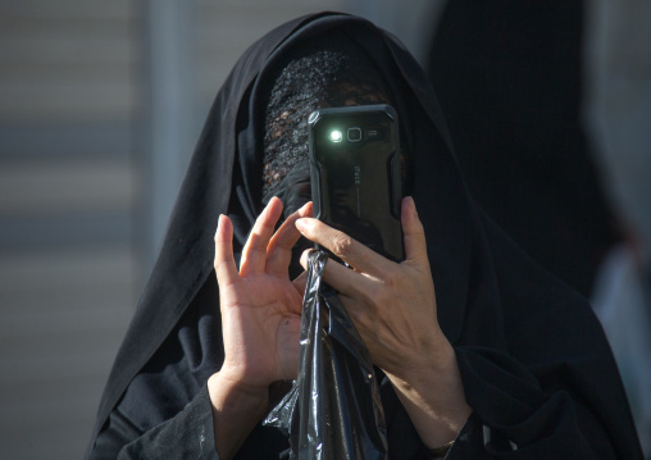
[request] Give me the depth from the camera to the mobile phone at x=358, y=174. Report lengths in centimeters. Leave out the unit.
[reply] 99.5
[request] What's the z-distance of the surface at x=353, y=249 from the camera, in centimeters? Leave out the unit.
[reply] 94.7
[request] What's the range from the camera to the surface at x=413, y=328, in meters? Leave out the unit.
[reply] 0.972
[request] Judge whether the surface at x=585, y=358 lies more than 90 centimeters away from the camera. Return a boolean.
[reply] true
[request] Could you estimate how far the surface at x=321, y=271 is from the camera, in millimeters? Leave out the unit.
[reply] 960
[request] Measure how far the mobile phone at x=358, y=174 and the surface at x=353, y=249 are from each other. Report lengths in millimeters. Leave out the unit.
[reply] 80
